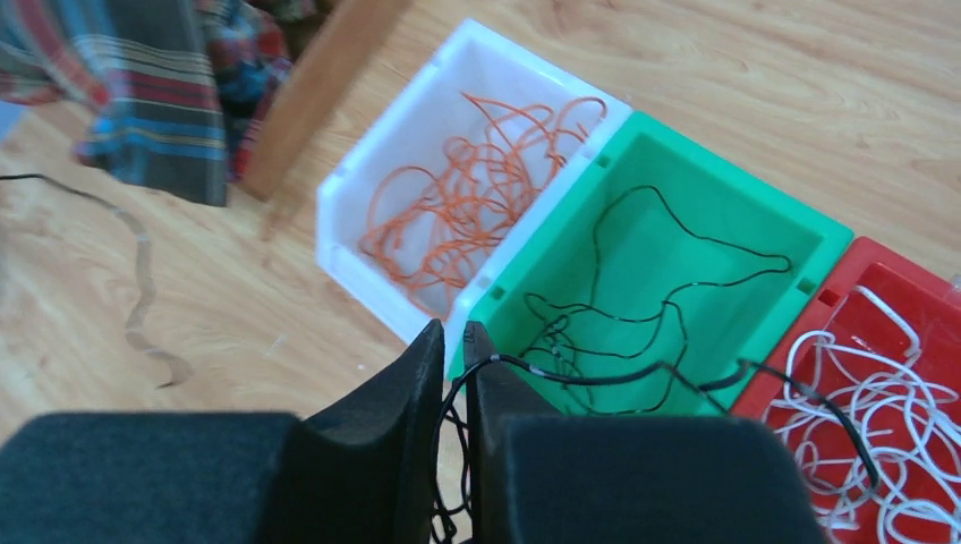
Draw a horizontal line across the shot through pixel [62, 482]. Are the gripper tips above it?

yes

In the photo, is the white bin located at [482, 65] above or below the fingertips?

above

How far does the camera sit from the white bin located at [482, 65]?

30.5 centimetres

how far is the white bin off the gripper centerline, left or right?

0.9 centimetres right

